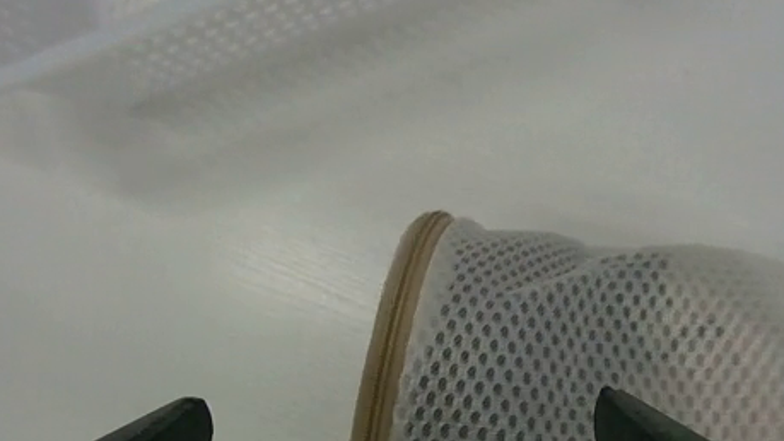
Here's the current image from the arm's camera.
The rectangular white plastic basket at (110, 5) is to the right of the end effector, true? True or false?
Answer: false
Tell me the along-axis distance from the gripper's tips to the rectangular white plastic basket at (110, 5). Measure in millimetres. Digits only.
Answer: 338
